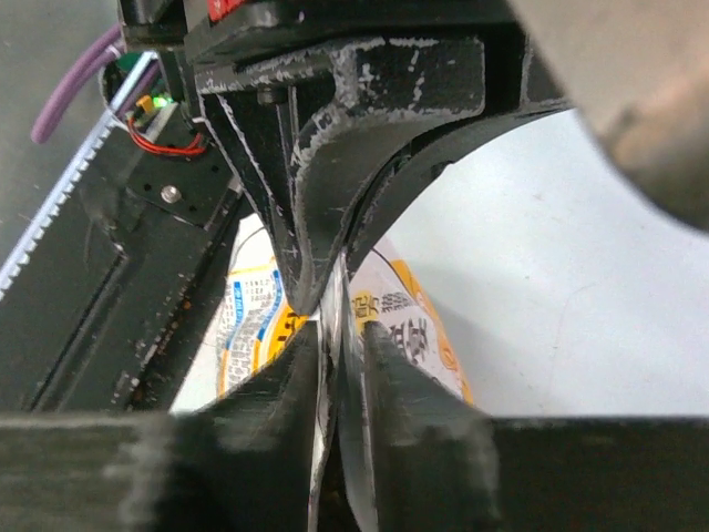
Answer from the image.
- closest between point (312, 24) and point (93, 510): point (93, 510)
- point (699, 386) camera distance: 20 inches
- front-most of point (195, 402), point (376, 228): point (376, 228)
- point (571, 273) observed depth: 19 inches
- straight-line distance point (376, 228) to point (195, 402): 12 inches
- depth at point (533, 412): 18 inches
